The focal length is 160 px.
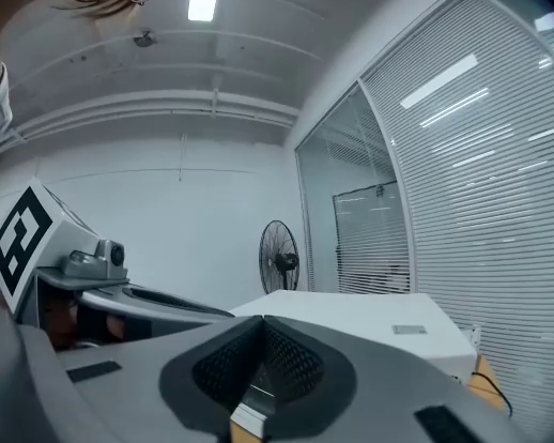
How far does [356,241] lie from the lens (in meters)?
1.149

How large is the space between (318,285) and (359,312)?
1418mm

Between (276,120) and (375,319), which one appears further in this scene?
(276,120)

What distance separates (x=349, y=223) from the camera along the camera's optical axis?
1.222m

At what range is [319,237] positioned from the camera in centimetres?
157.9

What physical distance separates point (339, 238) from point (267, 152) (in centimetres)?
145.9

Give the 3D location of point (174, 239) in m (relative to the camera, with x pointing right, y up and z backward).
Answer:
(-1.059, -0.168, -1.488)

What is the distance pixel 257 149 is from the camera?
6.717 feet

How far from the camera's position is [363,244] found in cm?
109.3

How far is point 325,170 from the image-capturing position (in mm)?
1473

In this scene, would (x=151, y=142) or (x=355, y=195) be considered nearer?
(x=355, y=195)

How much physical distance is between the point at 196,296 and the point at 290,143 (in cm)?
211.2

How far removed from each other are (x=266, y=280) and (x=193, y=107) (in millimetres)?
2025

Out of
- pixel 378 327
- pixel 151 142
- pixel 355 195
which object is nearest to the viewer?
pixel 378 327

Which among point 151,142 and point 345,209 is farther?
point 151,142

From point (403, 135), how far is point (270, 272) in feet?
5.185

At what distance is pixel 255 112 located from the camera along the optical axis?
1703 mm

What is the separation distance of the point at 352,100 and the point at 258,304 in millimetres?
1531

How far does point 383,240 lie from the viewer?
94.4 centimetres

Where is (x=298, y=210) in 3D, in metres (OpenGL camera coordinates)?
(0.253, 0.131, -1.863)

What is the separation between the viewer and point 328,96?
130.0cm

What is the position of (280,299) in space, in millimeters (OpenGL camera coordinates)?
(12, -203, -396)

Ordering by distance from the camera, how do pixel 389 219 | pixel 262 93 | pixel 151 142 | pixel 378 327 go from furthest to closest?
pixel 262 93
pixel 151 142
pixel 389 219
pixel 378 327
